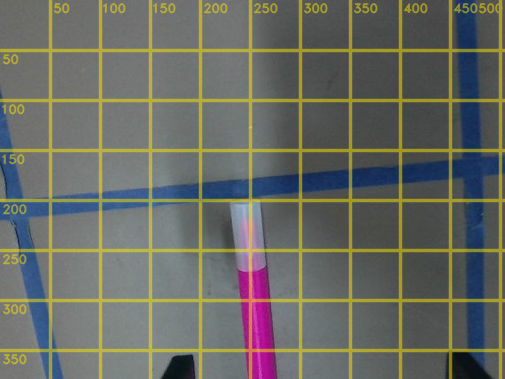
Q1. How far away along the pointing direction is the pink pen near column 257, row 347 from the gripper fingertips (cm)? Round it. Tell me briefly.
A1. About 6 cm along the axis.

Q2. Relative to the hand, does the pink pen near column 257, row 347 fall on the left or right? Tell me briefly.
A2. Left, that's it.

